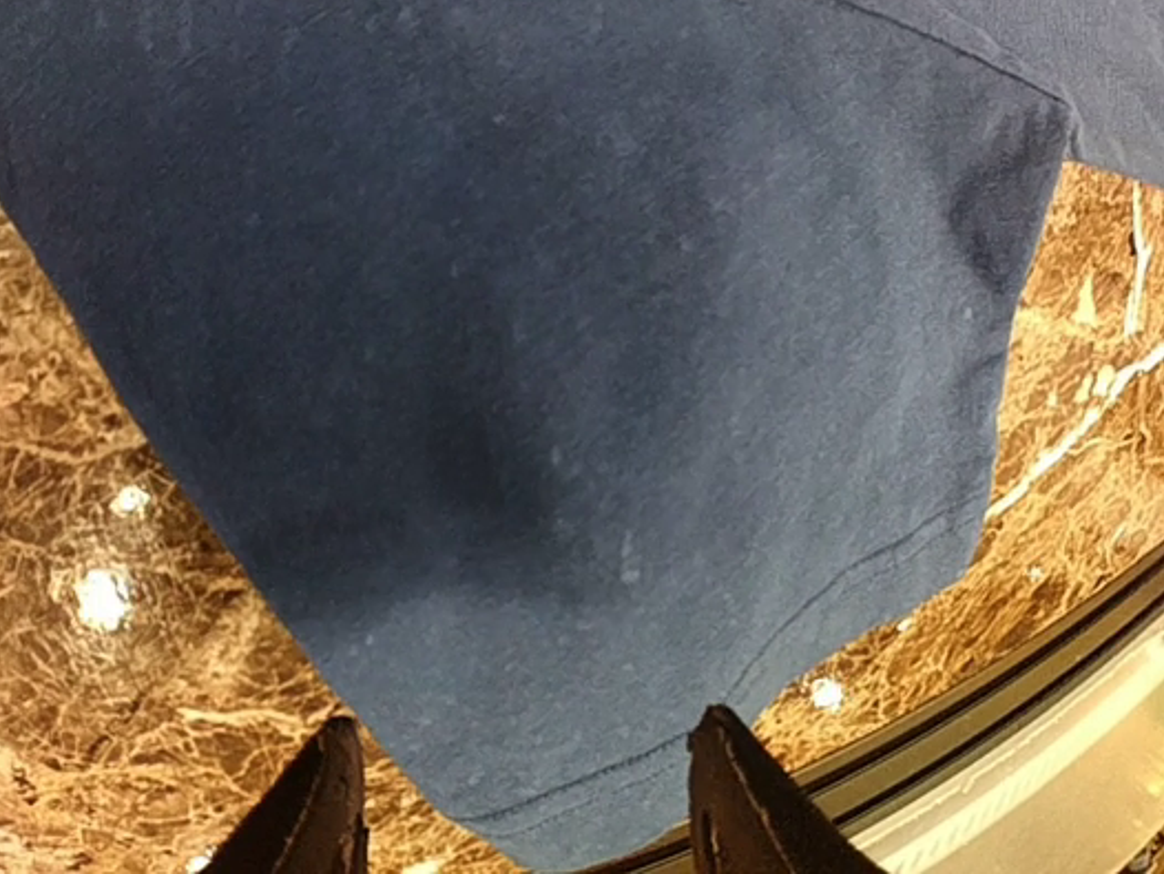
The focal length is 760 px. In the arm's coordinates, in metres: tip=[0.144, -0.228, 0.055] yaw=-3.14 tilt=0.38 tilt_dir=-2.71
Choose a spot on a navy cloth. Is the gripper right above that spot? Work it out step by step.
Navy cloth: pixel (534, 200)
Where the gripper would land: (448, 593)
Gap right in the picture ≈ 0.017 m
Gap up in the picture ≈ 0.068 m
Picture right, in the arm's axes = (cos(yaw), sin(yaw)) = (cos(-3.14), sin(-3.14)) = (-1.000, -0.002)
Picture up, in the arm's axes = (-sin(yaw), cos(yaw)) = (0.002, -1.000)
Move = gap right × picture right + gap up × picture up = 0.017 × (-1.000, -0.002) + 0.068 × (0.002, -1.000) = (-0.017, -0.068) m
Target = tip + move = (0.144, -0.228) + (-0.017, -0.068) = (0.127, -0.296) m
Distance to move = √((-0.017)² + (-0.068)²) = 0.070 m
Lined up (within 0.02 m)? 0.070 ≥ 0.02, so no
